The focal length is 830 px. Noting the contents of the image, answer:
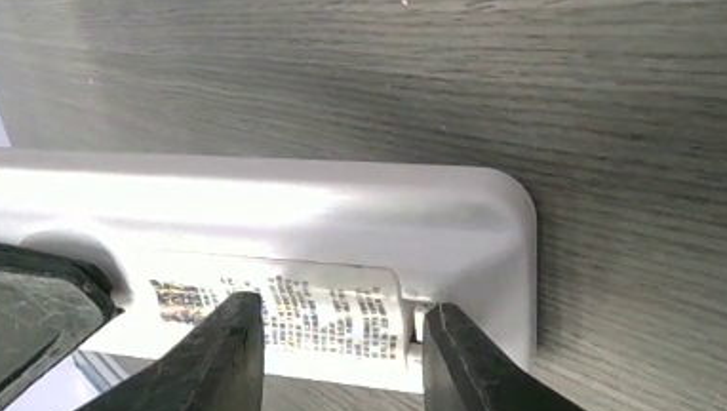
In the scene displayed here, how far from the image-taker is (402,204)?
147 mm

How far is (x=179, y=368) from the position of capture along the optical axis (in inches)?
4.18

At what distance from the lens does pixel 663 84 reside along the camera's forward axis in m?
0.120

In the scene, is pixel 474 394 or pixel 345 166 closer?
pixel 474 394

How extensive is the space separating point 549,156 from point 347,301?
0.150ft

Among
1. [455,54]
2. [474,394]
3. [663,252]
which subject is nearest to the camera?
[474,394]

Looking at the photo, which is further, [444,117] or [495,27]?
[444,117]

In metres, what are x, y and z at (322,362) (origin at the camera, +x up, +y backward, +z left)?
(-0.032, -0.164, 0.008)

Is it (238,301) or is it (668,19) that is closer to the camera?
(668,19)

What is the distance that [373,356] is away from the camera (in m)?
0.160

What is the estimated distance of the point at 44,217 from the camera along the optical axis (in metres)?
0.171

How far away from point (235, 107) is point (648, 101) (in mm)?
149

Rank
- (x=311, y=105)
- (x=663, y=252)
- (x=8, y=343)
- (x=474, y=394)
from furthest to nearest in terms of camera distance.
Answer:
(x=311, y=105) → (x=8, y=343) → (x=663, y=252) → (x=474, y=394)

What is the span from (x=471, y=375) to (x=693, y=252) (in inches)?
1.84

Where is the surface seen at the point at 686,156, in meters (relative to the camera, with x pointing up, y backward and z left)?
(0.007, -0.122, -0.048)

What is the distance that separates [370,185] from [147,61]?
0.565ft

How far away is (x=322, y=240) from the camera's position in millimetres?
152

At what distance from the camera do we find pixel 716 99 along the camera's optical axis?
114 millimetres

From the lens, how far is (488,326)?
0.504 ft

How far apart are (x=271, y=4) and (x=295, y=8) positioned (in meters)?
0.013

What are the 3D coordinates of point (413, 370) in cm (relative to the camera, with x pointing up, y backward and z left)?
(-3.2, -15.9, -1.0)

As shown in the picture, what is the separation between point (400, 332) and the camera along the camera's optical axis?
0.156 metres

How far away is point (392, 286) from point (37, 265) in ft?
0.243
